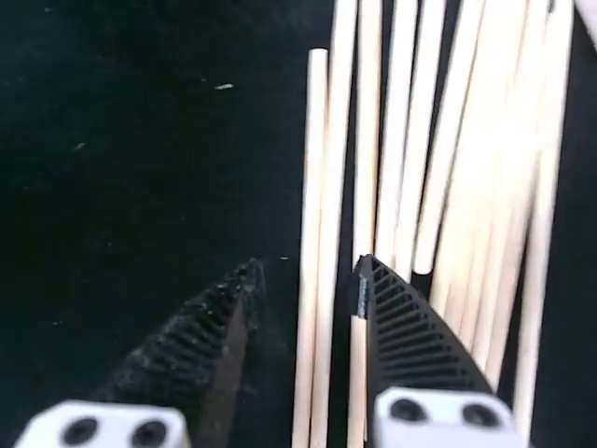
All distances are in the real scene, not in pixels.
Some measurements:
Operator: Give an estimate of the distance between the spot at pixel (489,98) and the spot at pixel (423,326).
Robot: Going straight from the spot at pixel (489,98) to the spot at pixel (423,326) covers 8.1 centimeters.
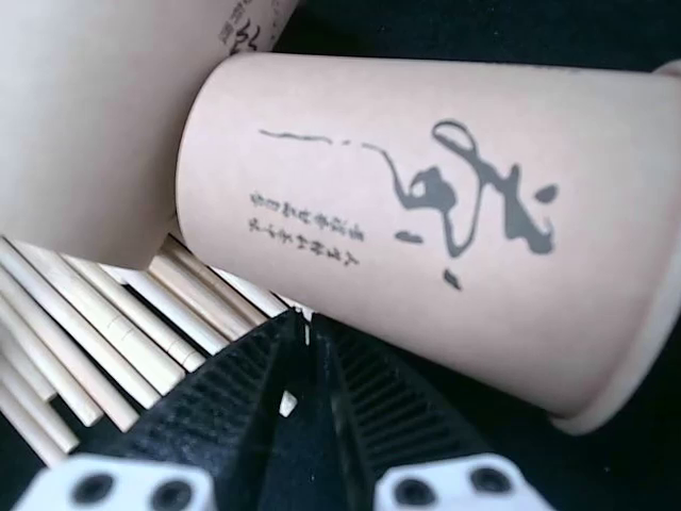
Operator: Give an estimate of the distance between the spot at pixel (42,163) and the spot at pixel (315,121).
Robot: Going straight from the spot at pixel (42,163) to the spot at pixel (315,121) covers 6.4 centimeters.
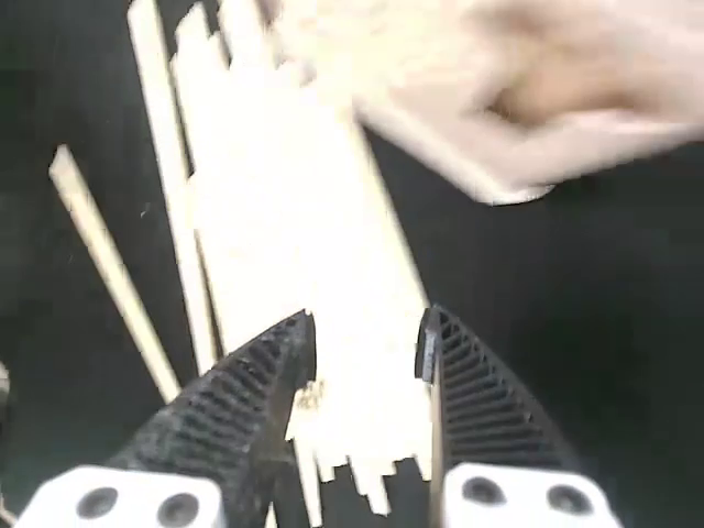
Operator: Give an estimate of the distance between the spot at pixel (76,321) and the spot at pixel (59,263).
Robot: Going straight from the spot at pixel (76,321) to the spot at pixel (59,263) covers 2.9 centimeters.
